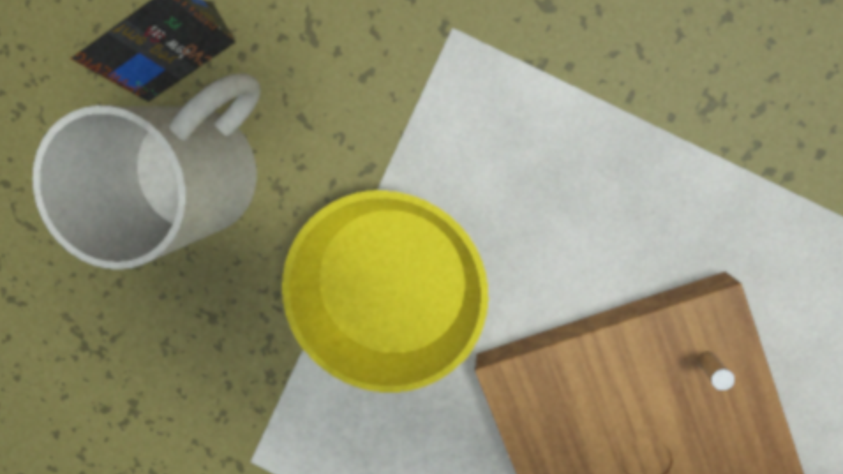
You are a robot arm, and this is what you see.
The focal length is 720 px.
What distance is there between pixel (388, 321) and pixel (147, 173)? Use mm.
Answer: 161 millimeters
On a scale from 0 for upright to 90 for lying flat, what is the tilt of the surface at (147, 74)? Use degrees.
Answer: 24°
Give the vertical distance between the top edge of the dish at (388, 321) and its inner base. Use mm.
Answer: 26 millimeters
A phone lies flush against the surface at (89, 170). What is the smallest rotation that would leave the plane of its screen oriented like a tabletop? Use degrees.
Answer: 90°
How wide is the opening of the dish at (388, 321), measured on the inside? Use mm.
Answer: 102 millimeters
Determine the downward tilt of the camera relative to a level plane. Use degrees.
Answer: 78°
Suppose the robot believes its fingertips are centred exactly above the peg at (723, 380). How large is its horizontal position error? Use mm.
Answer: 132 millimeters
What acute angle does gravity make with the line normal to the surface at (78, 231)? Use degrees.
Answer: 90°
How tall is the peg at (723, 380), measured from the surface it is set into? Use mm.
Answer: 28 millimeters
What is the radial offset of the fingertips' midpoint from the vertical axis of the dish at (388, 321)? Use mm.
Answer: 42 millimeters
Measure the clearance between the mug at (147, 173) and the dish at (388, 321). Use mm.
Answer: 37 millimeters
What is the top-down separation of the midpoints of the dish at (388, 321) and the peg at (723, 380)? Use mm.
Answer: 166 millimeters
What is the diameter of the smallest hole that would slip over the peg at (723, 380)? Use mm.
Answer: 9 millimeters
